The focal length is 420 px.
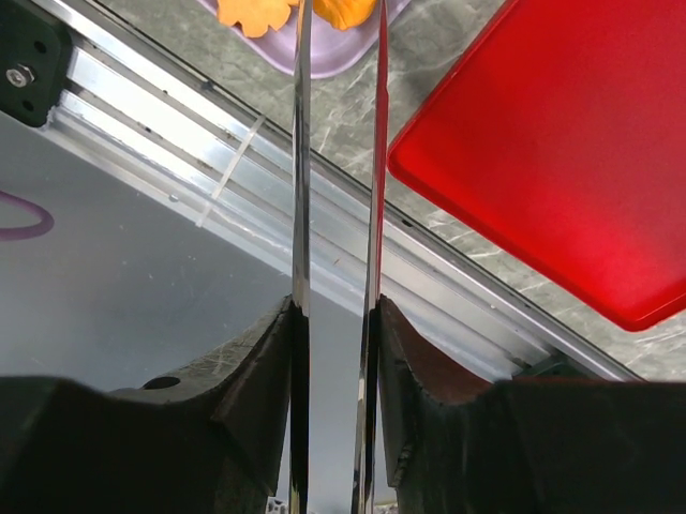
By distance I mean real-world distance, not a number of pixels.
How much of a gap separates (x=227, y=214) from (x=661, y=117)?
27.0cm

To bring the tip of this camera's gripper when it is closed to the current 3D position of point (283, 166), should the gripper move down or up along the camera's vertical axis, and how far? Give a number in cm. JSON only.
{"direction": "up", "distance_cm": 7.5}

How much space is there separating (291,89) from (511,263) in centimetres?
19.3

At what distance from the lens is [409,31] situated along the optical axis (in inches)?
8.41

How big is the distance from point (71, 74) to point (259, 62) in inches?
4.48

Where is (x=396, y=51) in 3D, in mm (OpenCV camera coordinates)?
(24, -107, 221)

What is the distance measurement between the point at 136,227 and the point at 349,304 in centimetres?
17.2

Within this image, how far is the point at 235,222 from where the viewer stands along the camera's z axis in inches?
11.78

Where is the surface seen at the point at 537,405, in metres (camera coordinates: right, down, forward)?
(0.014, 0.012, 0.032)

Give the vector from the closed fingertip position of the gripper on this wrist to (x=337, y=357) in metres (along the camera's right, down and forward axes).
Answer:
(-0.008, 0.076, 0.239)

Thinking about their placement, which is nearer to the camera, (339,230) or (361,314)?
(339,230)

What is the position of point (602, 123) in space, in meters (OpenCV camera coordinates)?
(0.141, -0.073, 0.234)

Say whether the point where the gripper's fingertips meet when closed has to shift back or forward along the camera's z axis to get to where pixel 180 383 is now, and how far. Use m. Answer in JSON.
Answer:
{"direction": "back", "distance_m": 0.076}

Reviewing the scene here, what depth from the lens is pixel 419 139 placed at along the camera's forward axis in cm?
25.0

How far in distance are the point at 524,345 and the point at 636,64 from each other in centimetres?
22.8

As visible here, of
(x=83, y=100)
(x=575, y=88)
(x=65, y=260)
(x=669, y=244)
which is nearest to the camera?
(x=575, y=88)

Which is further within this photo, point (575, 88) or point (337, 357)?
point (337, 357)

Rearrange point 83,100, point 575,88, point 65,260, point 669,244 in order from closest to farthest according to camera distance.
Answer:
point 575,88 < point 83,100 < point 669,244 < point 65,260

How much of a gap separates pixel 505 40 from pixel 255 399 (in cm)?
21.3

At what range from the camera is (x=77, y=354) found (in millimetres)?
416

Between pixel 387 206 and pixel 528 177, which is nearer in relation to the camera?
pixel 528 177

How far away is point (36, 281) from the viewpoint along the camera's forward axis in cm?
35.4

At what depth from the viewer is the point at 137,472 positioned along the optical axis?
1.71 inches

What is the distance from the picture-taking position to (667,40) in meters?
0.20

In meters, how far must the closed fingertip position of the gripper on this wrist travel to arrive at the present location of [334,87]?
0.14

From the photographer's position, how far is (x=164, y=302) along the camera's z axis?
35.8 cm

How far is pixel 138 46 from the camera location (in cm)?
23.1
